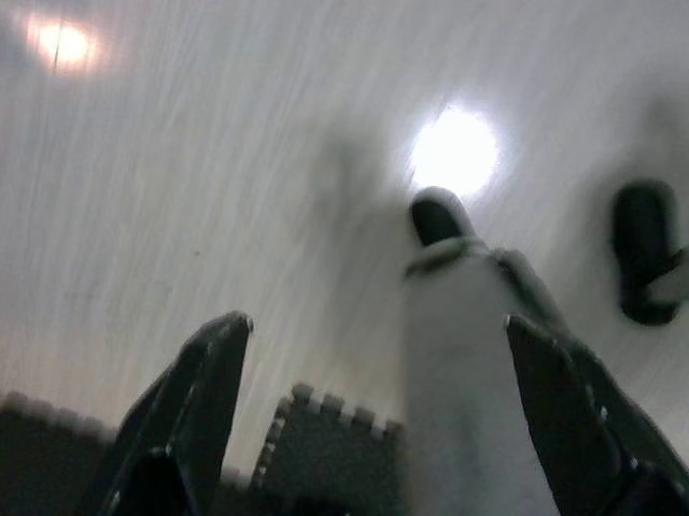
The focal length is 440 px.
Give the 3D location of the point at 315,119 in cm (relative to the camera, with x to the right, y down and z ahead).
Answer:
(-4.3, -18.6, 59.3)

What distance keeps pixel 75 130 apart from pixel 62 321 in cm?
34.1

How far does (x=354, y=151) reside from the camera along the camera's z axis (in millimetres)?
592

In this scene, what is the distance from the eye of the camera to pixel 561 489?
0.084 m

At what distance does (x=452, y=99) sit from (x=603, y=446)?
555mm

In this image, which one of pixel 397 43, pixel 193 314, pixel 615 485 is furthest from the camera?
pixel 193 314

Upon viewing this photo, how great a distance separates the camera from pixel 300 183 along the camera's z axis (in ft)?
2.026

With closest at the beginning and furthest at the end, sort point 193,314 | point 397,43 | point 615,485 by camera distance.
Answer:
1. point 615,485
2. point 397,43
3. point 193,314

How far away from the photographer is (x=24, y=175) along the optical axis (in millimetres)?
721

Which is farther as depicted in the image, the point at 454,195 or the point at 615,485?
the point at 454,195

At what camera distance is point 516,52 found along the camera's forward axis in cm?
53.5

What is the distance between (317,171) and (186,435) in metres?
0.559

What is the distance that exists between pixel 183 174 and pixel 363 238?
0.283 metres

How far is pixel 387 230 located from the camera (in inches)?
24.39

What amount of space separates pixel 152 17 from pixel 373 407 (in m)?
0.661

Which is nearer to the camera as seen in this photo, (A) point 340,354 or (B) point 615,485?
(B) point 615,485

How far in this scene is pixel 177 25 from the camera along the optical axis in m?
0.609

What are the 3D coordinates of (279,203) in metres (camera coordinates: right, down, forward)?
(-0.098, -0.077, 0.630)

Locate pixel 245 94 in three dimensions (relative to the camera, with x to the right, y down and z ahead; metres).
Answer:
(-0.141, -0.226, 0.605)

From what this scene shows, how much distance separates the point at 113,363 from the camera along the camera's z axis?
0.780 meters

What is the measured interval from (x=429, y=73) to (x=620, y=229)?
326 millimetres

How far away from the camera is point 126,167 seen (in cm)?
67.3

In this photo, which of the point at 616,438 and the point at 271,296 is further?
the point at 271,296
